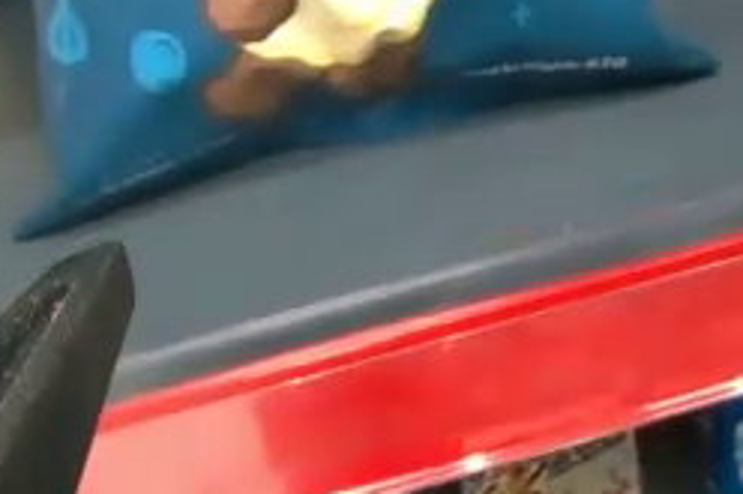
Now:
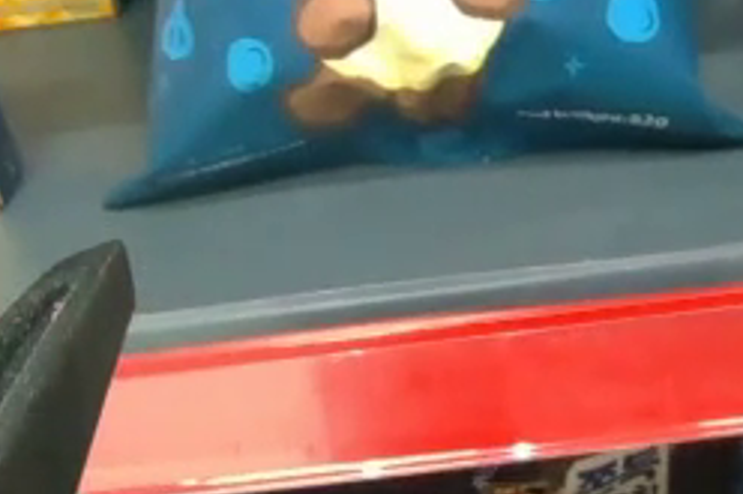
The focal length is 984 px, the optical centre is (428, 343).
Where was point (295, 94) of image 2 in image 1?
[215, 86]
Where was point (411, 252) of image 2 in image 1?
[373, 247]
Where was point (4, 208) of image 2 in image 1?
out of view
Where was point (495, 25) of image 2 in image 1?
out of view
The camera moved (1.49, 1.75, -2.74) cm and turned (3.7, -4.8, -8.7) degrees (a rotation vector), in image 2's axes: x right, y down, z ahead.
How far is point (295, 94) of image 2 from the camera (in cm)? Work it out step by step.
Match in image 1: (215, 86)
Lens distortion: small
Without the rotation = (215, 86) rotated by (-3.7, 4.8, 8.7) degrees = (337, 133)
Disparity in x = 337 - 295 = 42 px
Pixels from centre = 337 - 428 = -91 px
Depth = (focal length * move right - pixels from centre * move ahead) / disparity = (984 * 1.49 - (-91) * (-2.74)) / 42 = (1466.16 - 249.34) / 42 = 1216.82 / 42 = 29.0 cm
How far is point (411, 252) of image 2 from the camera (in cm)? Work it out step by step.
Match in image 1: (373, 247)
Lens distortion: small
Without the rotation = (373, 247) rotated by (-3.7, 4.8, 8.7) degrees = (466, 310)
Disparity in y = 310 - 252 = 58 px
Pixels from centre = 310 - 343 = -33 px
Depth = (focal length * move down - pixels from centre * move ahead) / disparity = (984 * 1.75 - (-33) * (-2.74)) / 58 = (1722 - 90.42) / 58 = 1631.58 / 58 = 28.1 cm
